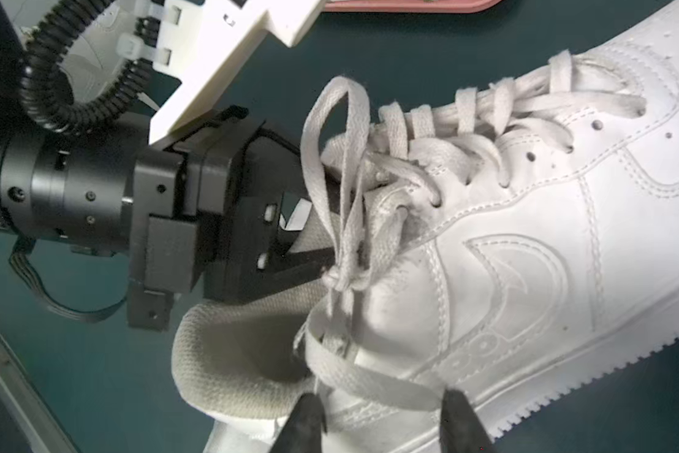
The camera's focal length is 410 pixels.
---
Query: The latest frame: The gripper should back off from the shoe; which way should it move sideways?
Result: left
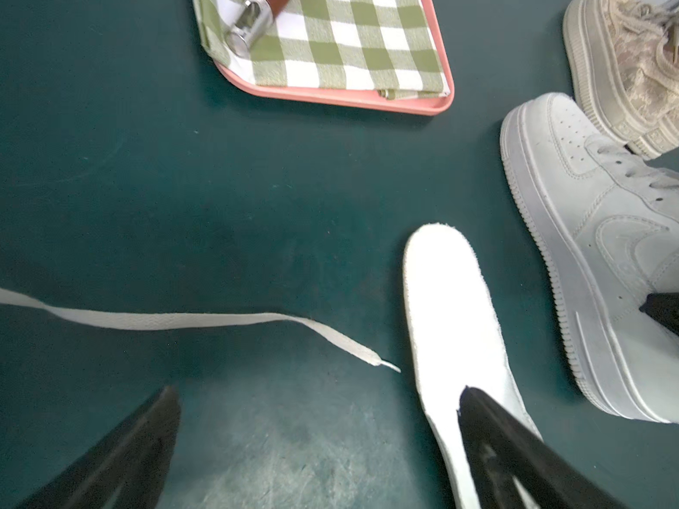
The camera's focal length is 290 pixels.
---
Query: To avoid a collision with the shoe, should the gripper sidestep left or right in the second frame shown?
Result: left
